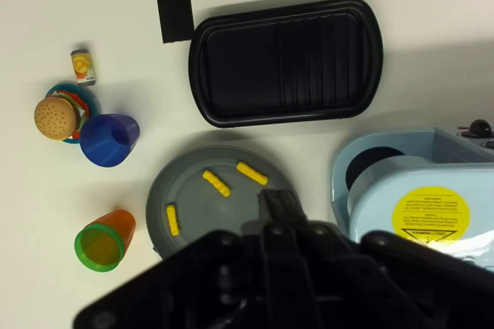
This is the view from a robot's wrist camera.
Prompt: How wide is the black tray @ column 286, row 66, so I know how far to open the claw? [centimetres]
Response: 15.5

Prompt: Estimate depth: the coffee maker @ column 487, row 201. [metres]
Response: 0.335

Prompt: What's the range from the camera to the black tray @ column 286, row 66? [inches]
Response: 20.6

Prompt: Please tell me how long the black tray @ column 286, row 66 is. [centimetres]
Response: 26.5

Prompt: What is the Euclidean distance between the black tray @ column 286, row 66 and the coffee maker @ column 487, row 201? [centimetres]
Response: 29.3

